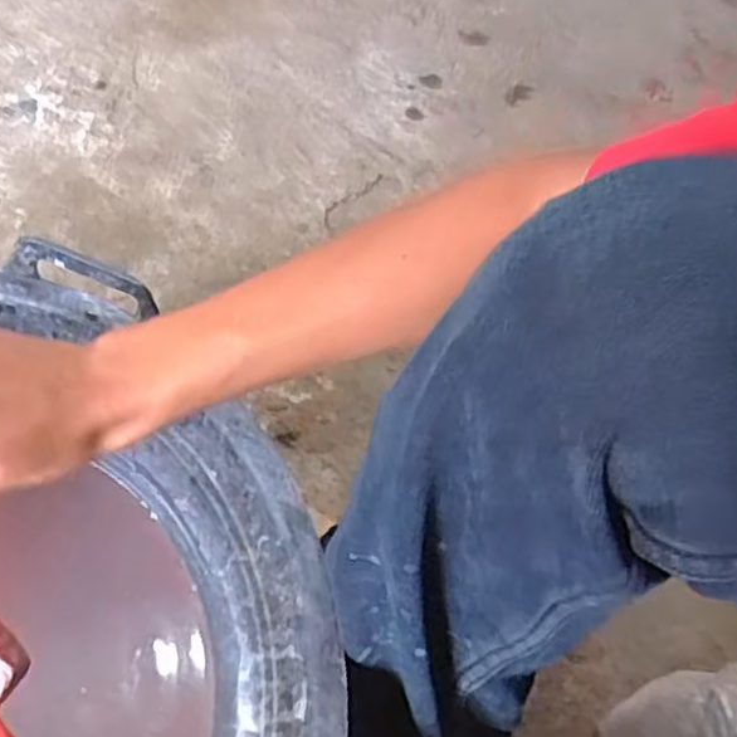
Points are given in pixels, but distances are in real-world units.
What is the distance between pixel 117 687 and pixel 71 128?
1.858 ft

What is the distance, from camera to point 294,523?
1.529 feet

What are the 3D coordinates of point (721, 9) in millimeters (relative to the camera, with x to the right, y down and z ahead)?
(521, -537, 1212)

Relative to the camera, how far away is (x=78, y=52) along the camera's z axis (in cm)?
86.6

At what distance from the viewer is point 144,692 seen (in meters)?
0.54

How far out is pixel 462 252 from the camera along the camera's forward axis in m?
0.38

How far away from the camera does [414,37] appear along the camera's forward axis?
3.229 ft

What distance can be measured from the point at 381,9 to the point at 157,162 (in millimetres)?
385

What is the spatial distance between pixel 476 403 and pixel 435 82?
788mm

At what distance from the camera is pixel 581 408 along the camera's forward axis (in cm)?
21.1

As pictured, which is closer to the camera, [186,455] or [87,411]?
[87,411]

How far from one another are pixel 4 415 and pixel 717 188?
0.992 ft

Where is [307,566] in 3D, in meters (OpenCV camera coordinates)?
(-0.035, 0.108, 0.458)

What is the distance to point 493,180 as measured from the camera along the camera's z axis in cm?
37.7

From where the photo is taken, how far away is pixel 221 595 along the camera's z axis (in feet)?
1.76

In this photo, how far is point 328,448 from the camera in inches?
27.64

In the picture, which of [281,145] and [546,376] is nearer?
[546,376]

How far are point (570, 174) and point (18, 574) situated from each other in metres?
0.44

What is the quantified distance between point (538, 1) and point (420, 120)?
317 millimetres

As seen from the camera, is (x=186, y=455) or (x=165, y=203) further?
(x=165, y=203)

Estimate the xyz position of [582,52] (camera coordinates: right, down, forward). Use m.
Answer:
(0.276, -0.412, 1.041)

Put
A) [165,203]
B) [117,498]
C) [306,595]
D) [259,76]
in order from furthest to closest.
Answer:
[259,76]
[165,203]
[117,498]
[306,595]

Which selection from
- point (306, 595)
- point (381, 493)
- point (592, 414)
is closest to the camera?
point (592, 414)
